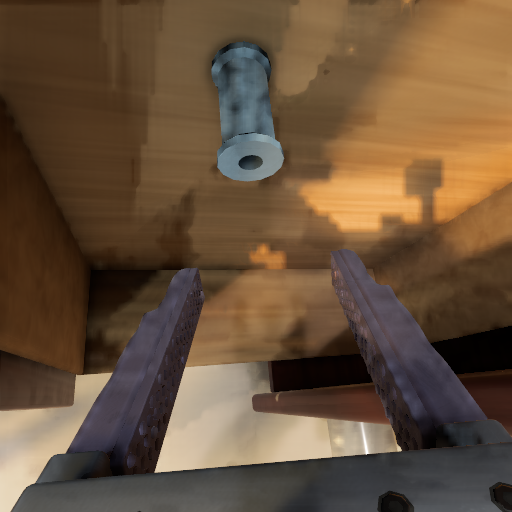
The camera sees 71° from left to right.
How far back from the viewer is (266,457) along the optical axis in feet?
1.681

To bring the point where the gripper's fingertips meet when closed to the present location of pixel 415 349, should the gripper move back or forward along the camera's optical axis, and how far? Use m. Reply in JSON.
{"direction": "back", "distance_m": 0.075}

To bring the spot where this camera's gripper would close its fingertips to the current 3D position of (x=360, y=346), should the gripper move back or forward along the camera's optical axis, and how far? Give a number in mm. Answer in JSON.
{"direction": "back", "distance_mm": 48}

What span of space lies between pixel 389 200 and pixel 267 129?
0.221 meters

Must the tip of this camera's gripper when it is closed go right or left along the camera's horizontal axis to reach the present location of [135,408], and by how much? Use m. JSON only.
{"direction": "left", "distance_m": 0.034}

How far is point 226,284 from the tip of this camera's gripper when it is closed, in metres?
0.324

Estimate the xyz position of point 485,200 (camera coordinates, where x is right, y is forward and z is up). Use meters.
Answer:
(0.233, 0.363, 0.056)

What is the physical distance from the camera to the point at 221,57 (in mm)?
179

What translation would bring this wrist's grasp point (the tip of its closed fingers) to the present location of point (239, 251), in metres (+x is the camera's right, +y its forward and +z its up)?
(-0.025, 0.270, 0.015)

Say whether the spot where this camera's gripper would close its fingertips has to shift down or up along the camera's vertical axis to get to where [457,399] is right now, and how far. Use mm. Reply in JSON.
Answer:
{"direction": "down", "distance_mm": 22}

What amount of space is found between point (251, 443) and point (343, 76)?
0.487 metres

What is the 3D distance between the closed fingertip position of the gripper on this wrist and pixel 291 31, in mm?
119

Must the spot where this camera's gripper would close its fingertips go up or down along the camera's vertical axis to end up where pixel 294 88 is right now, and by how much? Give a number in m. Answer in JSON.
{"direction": "up", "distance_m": 0.106}

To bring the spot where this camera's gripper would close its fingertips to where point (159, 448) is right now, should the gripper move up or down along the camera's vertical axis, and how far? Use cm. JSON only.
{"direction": "down", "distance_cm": 4.1}

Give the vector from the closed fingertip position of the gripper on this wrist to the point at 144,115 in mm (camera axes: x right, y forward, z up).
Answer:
(-72, 49, 94)

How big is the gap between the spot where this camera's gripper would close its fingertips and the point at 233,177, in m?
0.053

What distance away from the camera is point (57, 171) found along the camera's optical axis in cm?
26.0

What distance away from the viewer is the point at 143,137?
23.5 cm

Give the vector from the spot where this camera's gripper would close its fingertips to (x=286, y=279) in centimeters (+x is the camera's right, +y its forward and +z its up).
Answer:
(3.9, 34.4, -2.4)

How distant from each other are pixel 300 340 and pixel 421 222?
0.699 ft
